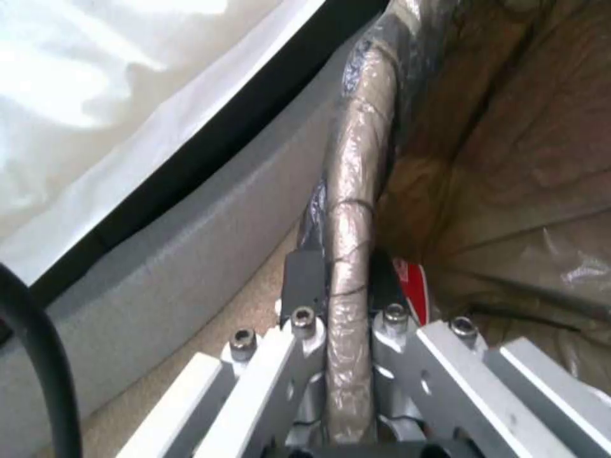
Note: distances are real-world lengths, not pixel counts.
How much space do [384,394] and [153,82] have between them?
0.244 metres

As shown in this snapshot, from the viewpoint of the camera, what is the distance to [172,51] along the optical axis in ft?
0.804

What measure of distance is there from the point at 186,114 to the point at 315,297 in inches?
9.25

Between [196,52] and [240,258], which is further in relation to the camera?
[240,258]

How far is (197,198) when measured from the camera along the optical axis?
1.362 feet

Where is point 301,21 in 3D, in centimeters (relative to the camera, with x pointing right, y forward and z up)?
(-0.3, 32.7, 16.5)

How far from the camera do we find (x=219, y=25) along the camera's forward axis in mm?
261

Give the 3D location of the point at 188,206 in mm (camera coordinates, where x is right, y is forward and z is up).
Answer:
(-153, 412, 23)

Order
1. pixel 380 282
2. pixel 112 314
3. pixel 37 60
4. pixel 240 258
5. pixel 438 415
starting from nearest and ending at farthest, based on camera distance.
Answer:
pixel 438 415
pixel 380 282
pixel 37 60
pixel 112 314
pixel 240 258

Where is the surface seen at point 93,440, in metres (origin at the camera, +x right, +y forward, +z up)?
(-0.320, 0.467, -0.240)

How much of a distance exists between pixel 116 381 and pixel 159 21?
0.423 meters

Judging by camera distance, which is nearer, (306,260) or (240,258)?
(306,260)

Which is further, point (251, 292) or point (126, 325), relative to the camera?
point (251, 292)

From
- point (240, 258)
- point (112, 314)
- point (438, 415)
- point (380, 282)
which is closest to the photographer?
point (438, 415)

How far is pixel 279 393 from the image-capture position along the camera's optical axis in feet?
0.262

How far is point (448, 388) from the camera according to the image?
0.238 feet

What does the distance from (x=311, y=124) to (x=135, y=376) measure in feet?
1.367

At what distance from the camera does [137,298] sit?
418 mm

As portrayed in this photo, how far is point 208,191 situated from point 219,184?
16mm

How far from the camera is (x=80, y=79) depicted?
0.216 metres

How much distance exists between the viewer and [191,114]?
29.3cm

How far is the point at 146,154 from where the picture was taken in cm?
27.8

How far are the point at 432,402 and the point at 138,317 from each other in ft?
1.477
